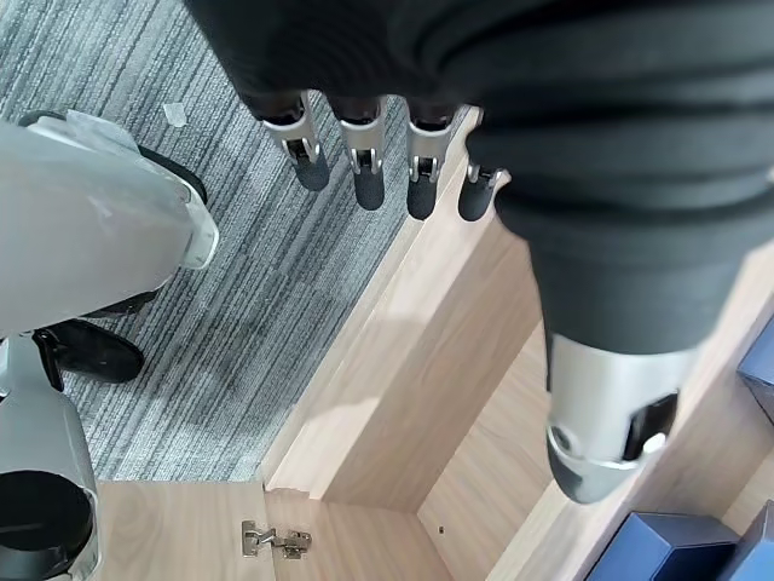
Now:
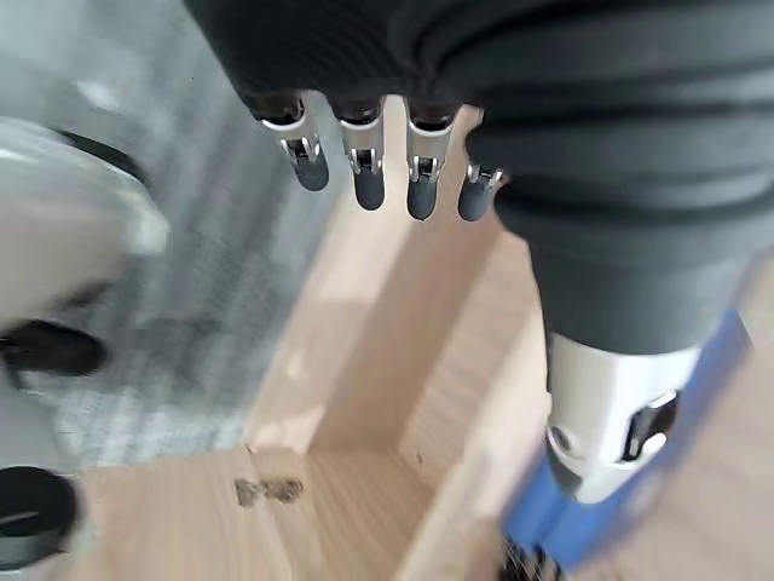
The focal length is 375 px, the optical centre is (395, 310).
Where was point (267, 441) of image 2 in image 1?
[283, 480]
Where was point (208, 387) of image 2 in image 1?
[234, 413]
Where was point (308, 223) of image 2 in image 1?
[360, 259]
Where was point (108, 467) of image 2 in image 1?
[123, 481]
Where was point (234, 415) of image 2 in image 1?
[255, 447]
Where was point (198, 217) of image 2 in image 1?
[255, 241]
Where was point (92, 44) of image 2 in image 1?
[185, 72]
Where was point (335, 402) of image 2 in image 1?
[360, 449]
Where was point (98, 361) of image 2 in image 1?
[134, 370]
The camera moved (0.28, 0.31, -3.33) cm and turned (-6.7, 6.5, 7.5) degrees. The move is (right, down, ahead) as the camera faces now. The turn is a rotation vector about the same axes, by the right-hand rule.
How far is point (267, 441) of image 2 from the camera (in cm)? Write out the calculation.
Match in image 1: (283, 480)
Lens distortion: small
Without the rotation = (283, 480) rotated by (6.7, -6.5, -7.5) degrees = (262, 450)
Shift in y = 450 − 441 = 9 px, too small to triangulate
Estimated depth ≈ 63.2 cm
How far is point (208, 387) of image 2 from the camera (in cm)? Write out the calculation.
Match in image 1: (234, 413)
Lens distortion: small
Without the rotation = (234, 413) rotated by (6.7, -6.5, -7.5) degrees = (199, 395)
Shift in x = 199 − 208 = -9 px, too small to triangulate
Estimated depth ≈ 60.5 cm
